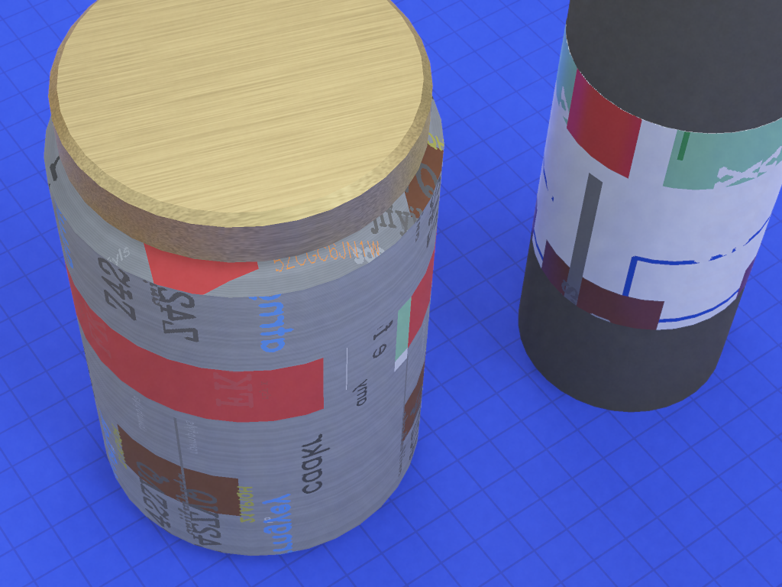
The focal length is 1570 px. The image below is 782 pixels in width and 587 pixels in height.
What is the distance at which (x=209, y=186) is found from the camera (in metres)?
0.305

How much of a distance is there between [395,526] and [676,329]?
90mm

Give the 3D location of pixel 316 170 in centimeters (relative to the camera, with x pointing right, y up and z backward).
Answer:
(-1.5, 2.4, -30.9)

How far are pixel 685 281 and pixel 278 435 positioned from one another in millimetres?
111

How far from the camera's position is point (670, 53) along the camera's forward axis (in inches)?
13.08

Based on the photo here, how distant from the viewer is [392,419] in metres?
0.383

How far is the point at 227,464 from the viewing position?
1.204 ft

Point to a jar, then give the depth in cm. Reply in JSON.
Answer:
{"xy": [250, 255], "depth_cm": 30.9}

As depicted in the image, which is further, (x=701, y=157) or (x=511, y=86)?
(x=511, y=86)

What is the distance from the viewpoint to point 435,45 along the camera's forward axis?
1.724ft

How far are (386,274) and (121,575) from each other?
0.128 metres

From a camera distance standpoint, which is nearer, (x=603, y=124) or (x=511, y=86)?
(x=603, y=124)

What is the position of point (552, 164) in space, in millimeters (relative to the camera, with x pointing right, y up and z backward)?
(40, 32, -391)

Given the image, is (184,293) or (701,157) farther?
(701,157)

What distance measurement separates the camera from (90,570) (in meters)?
0.406

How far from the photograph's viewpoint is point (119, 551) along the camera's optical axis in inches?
16.11

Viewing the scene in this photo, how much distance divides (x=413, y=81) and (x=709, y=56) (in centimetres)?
6.3

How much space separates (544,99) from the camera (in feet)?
1.680
